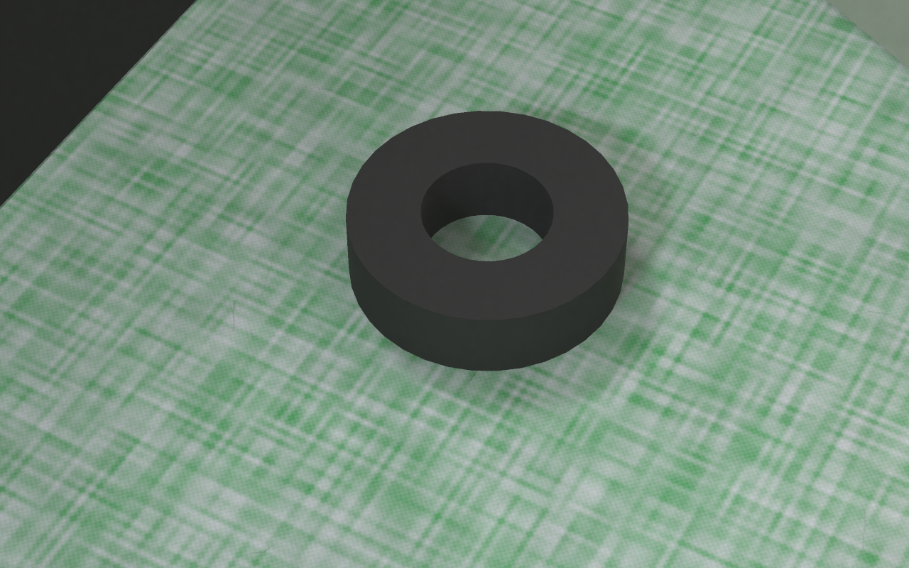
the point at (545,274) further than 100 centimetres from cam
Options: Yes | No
No
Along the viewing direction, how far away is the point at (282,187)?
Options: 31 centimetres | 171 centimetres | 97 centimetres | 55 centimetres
55 centimetres
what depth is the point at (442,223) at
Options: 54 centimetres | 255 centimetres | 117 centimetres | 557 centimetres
54 centimetres
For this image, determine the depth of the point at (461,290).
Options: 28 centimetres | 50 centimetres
50 centimetres
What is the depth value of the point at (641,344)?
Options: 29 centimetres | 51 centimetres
51 centimetres
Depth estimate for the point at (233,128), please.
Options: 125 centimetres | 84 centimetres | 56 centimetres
56 centimetres
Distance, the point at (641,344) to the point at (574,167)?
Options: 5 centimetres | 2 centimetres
5 centimetres
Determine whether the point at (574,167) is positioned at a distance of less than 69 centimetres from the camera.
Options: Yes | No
Yes
